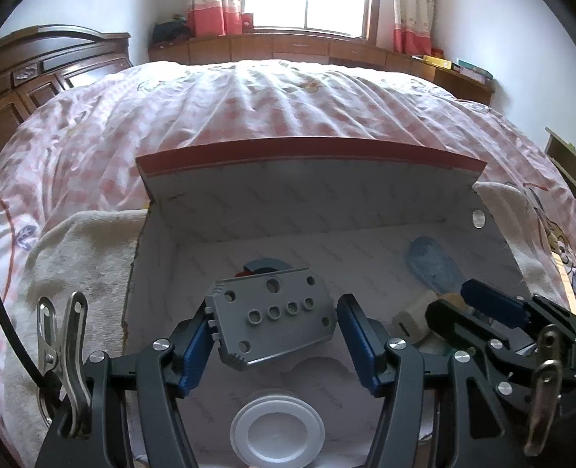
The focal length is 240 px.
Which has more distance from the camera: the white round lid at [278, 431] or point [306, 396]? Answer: Point [306, 396]
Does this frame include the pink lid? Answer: No
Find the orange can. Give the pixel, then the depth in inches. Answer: Not visible
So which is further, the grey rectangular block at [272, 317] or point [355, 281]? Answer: Point [355, 281]
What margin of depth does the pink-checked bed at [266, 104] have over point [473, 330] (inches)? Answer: Around 9.0 inches
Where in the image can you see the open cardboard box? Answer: [320, 195]
